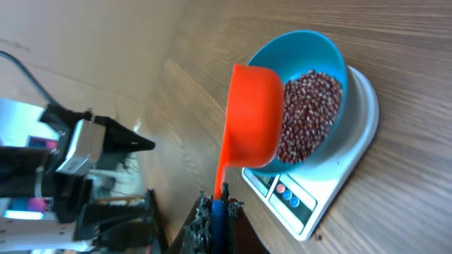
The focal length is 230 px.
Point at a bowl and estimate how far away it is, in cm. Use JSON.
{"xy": [301, 51], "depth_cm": 28.4}
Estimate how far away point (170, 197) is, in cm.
63.2
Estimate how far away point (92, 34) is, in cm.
77.6
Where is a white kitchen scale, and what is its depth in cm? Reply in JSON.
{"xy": [297, 193], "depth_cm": 30.0}
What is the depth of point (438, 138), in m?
0.218
